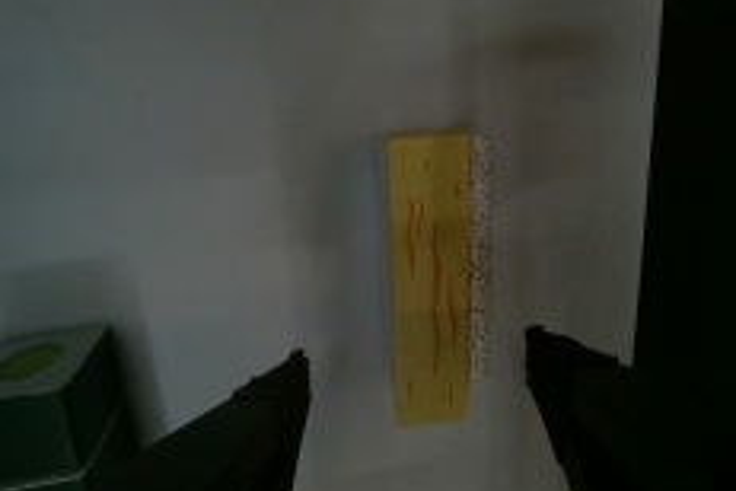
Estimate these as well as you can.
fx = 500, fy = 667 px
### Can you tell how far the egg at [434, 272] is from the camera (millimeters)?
It's roughly 164mm from the lens.

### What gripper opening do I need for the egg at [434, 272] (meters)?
roughly 0.026m

